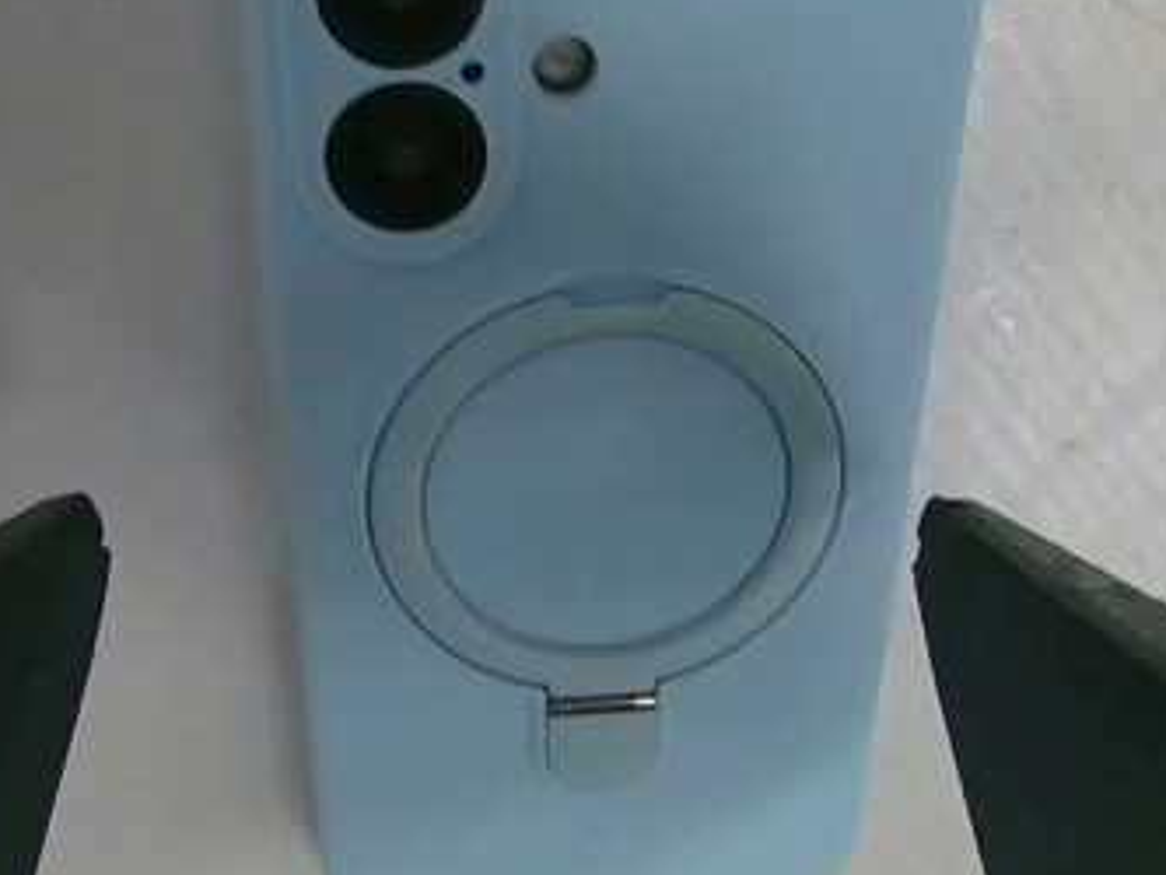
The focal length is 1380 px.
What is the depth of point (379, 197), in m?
0.141
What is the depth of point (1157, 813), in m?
0.094
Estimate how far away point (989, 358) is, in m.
0.169
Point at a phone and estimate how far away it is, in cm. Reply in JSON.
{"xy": [611, 78], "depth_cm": 13.8}
